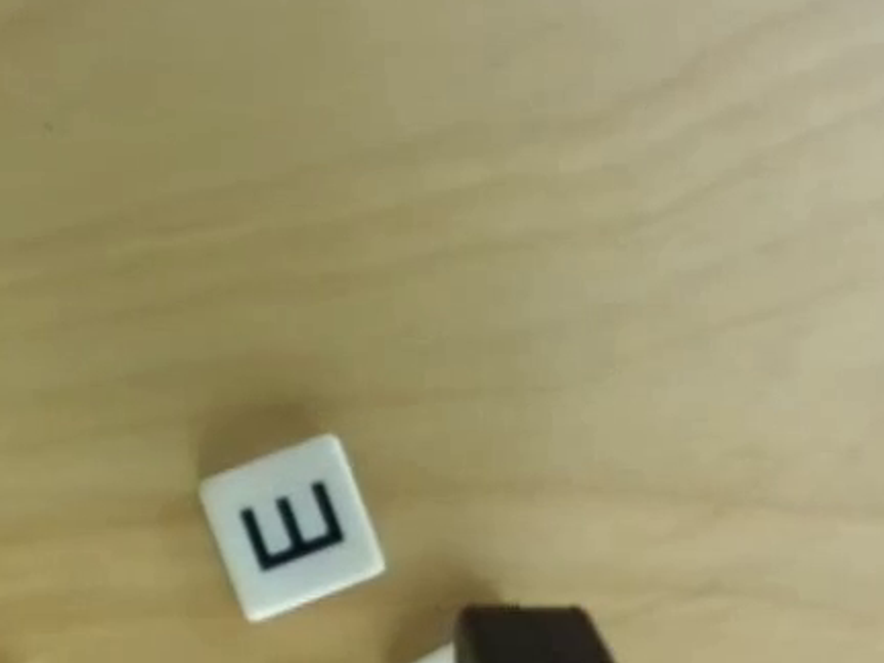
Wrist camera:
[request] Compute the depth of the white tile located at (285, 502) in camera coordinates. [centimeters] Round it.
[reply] Approx. 19 centimeters.
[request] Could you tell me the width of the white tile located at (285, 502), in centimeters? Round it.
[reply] Approx. 2 centimeters.
